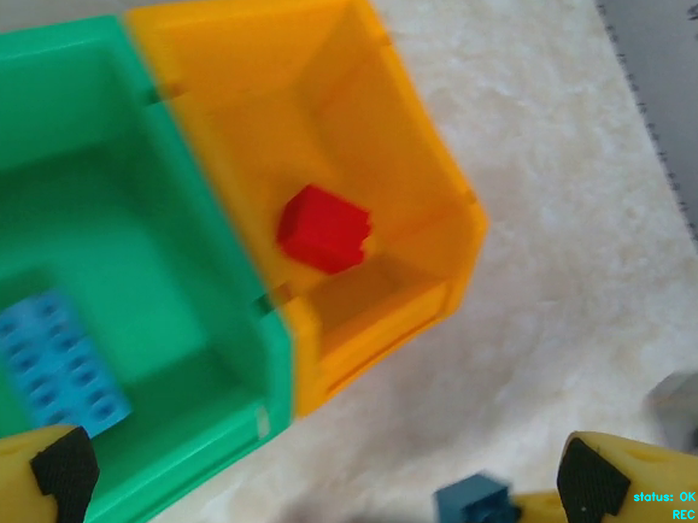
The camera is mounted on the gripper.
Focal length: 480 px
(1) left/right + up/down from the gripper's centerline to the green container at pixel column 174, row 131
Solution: 5.7 cm to the left / 4.4 cm up.
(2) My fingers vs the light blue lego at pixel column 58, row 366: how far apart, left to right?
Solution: 10.9 cm to the left.
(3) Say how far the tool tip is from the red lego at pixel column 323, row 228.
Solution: About 16.5 cm.
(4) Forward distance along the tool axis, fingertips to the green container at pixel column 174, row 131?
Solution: About 11.4 cm.
